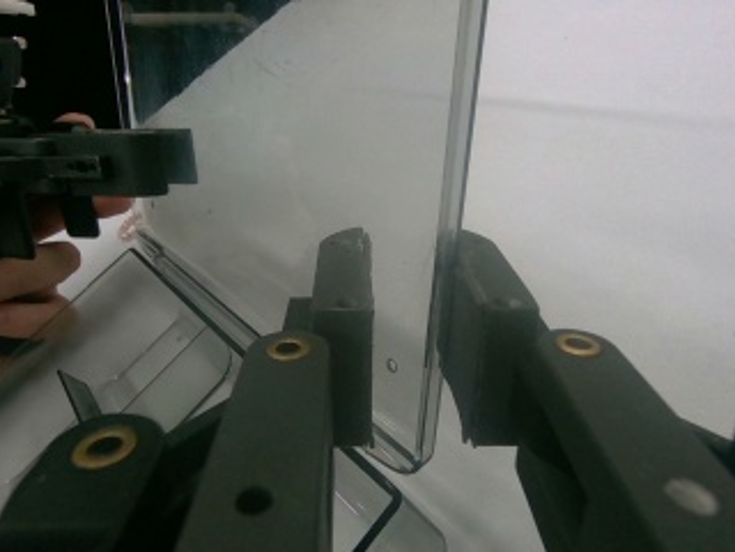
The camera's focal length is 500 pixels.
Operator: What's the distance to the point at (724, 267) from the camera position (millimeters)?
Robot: Approximately 150 mm
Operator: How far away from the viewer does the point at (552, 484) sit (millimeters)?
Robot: Approximately 70 mm
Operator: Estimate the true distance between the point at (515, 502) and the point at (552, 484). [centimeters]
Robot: Approximately 7.1 cm
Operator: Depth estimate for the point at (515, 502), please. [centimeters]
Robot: Approximately 13.2 cm
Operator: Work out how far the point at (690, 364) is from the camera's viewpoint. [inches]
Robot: Approximately 5.4 in
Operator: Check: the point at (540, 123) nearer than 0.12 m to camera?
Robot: No
